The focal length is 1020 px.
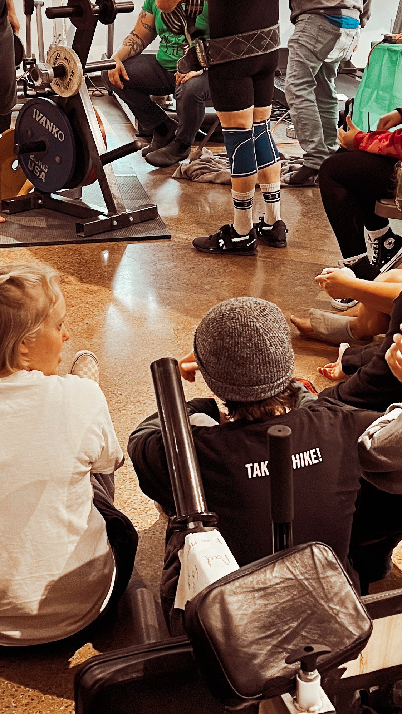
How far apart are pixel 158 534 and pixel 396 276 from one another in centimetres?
112

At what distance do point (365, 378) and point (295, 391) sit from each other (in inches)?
20.4

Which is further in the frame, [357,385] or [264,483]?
[357,385]

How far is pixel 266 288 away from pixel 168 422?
286 cm

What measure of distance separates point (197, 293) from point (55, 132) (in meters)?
1.19

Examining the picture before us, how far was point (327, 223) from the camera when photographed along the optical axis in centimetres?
498

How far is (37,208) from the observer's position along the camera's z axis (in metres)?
5.04

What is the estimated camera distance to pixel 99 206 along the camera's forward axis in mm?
5142

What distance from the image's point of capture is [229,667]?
76 centimetres

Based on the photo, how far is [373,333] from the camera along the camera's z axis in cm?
332

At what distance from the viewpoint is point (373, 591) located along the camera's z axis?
2.19 metres

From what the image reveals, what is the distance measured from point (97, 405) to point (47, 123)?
299 cm

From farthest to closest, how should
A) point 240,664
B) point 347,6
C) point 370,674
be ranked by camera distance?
point 347,6
point 370,674
point 240,664

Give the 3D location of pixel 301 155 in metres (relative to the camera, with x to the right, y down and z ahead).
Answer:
(0.63, -1.26, 6.25)

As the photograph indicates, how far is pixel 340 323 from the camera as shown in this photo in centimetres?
343

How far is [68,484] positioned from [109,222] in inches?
119

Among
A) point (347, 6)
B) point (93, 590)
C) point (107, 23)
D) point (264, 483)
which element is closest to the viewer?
point (264, 483)

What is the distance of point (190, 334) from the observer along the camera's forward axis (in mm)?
3567

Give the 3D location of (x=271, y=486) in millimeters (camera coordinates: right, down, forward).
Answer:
(62, 112, 905)

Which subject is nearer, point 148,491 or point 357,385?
point 148,491

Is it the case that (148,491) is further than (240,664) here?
Yes

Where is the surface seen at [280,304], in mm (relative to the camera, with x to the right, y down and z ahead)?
(301, -199, 3824)

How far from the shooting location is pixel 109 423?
1904 mm
